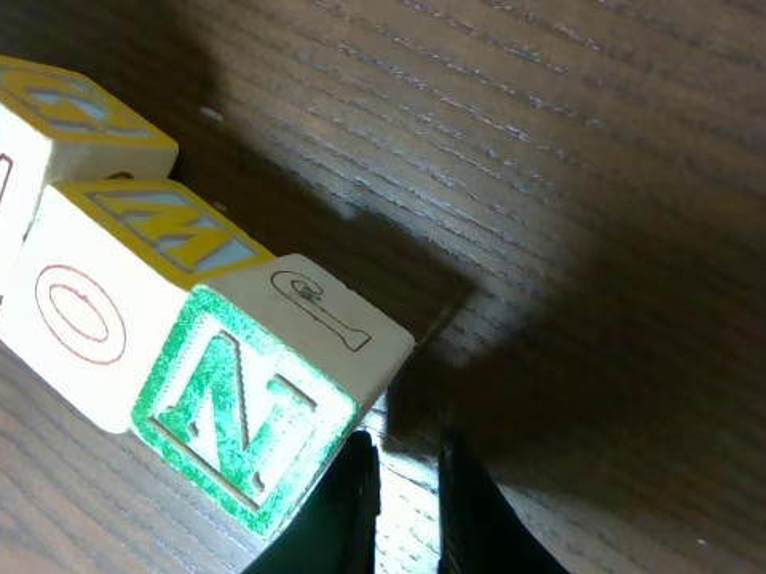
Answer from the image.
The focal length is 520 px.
viewer distance to the pale cube @ (13,126): 7.8 centimetres
width of the green-N block: 2.9 centimetres
Euclidean the pale cube @ (13,126)–the green-N block @ (244,415): 5.6 centimetres
